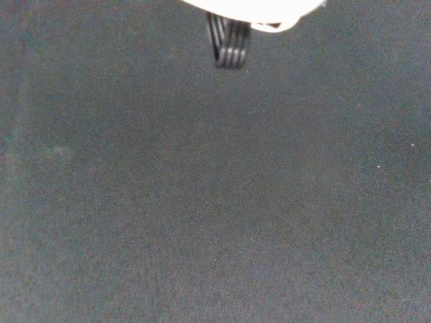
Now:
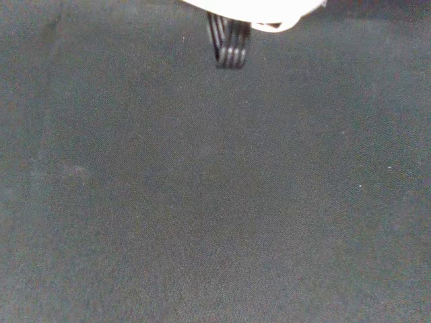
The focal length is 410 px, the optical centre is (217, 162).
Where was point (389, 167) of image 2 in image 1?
[413, 145]
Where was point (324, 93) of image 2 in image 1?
[337, 60]
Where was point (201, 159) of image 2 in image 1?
[196, 137]
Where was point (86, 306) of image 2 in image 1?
[69, 303]
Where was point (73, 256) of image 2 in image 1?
[53, 248]
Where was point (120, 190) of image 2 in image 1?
[105, 173]
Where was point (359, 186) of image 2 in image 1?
[378, 166]
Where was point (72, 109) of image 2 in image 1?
[49, 82]
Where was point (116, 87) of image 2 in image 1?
[99, 56]
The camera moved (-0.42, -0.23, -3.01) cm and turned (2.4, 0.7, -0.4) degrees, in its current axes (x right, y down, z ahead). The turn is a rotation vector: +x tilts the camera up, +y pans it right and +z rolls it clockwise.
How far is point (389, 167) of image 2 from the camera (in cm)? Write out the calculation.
Match in image 1: (413, 145)
Lens distortion: small
With the camera's turn undone = (413, 145) rotated by (-2.4, -0.7, 0.4) degrees = (407, 164)
Parallax in x = 407 - 389 = 18 px
Pixels from centre = 407 - 217 = 190 px
Depth = (focal length * move right - pixels from centre * move ahead) / parallax = (410 * (-0.42) - 190 * (-3.01)) / 18 = (-172.2 - (-571.9)) / 18 = 399.7 / 18 = 22.2 cm
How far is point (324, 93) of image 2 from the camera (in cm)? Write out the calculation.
Match in image 1: (337, 60)
Lens distortion: small
With the camera's turn undone = (337, 60) rotated by (-2.4, -0.7, 0.4) degrees = (331, 79)
Parallax in y = 79 - 93 = -14 px
Pixels from centre = 79 - 162 = -83 px
Depth = (focal length * move down - pixels from centre * move ahead) / parallax = (410 * (-0.23) - (-83) * (-3.01)) / (-14) = (-94.3 - 249.83) / (-14) = -344.13 / (-14) = 24.6 cm
